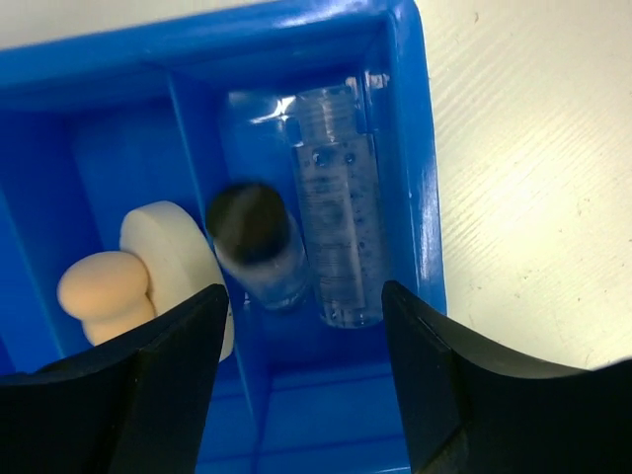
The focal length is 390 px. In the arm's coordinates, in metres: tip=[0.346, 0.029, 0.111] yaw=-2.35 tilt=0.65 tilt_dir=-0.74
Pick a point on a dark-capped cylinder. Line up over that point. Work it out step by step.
Dark-capped cylinder: pixel (252, 242)
Going straight down, the gripper lands at: (310, 258)
Offset right in the picture: about -0.021 m
Offset up in the picture: about 0.016 m
Picture right, in the arm's axes = (cos(yaw), sin(yaw)) = (cos(-2.35), sin(-2.35)) = (-0.703, -0.711)
Picture up, in the arm's axes = (-sin(yaw), cos(yaw)) = (0.711, -0.703)
Move = offset right * picture right + offset up * picture up = -0.021 * (-0.703, -0.711) + 0.016 * (0.711, -0.703) = (0.026, 0.004) m
Goal = tip + move = (0.346, 0.029) + (0.026, 0.004) = (0.372, 0.033) m
Distance to move = sqrt(0.026^2 + 0.004^2) = 0.026 m
Lined up to begin with (within 0.02 m)? 0.026 >= 0.02, so no
